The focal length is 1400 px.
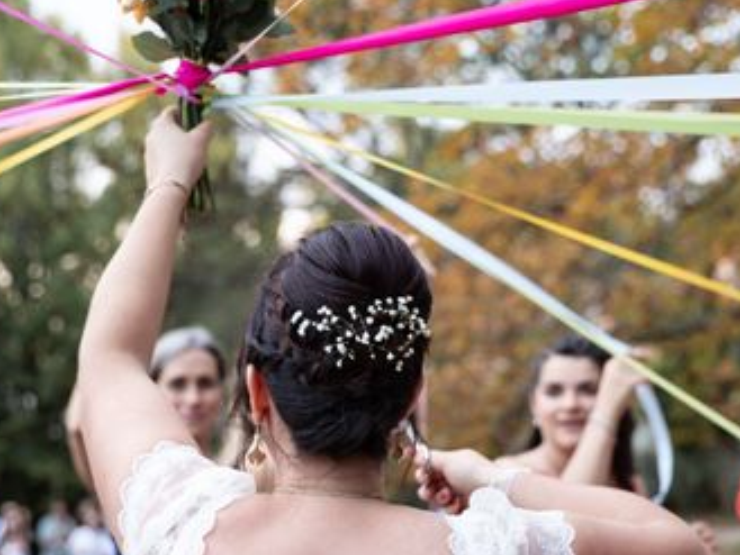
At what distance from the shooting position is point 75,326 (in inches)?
959

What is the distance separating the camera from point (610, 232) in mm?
10486

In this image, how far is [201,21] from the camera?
2.34 meters

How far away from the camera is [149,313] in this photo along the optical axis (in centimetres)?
200

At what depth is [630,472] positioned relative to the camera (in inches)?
163

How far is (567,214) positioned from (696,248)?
926 mm

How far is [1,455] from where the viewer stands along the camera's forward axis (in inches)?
954

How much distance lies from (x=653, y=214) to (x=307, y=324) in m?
8.29

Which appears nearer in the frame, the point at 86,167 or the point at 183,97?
the point at 183,97

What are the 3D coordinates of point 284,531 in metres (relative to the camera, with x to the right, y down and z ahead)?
(-0.11, 0.33, 1.82)

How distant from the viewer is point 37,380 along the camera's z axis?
2408cm

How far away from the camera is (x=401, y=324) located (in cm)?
183

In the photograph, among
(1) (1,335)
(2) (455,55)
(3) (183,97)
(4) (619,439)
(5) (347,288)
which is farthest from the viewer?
(1) (1,335)

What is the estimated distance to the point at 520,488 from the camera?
6.78 ft

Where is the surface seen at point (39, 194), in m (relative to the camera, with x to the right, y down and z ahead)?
(-5.74, -1.44, 24.29)

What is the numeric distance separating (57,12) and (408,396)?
2378 centimetres

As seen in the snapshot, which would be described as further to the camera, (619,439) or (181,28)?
(619,439)

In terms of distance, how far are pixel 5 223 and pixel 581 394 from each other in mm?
21361

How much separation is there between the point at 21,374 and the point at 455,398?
46.2ft

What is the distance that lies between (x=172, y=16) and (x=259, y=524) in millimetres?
927

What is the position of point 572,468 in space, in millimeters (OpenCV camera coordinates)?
(526, 497, 3607)

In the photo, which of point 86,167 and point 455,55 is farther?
point 86,167

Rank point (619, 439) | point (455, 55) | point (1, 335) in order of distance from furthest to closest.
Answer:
1. point (1, 335)
2. point (455, 55)
3. point (619, 439)
